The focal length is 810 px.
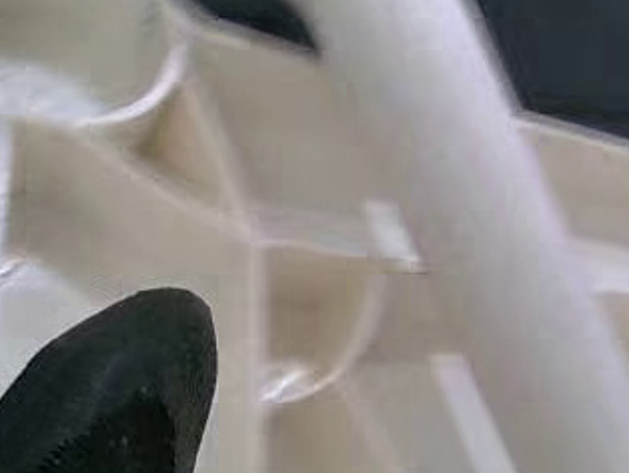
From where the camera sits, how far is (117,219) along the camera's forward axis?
16.5cm

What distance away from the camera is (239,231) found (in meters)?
0.164

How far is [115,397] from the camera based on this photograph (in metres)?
0.074

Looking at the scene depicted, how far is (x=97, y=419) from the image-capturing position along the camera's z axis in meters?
0.071

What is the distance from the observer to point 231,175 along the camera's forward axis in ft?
0.553

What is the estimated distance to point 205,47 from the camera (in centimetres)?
17.7

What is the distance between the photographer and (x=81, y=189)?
16.3 cm

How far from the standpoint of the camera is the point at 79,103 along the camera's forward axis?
6.84 inches

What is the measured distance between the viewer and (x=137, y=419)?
0.254 ft
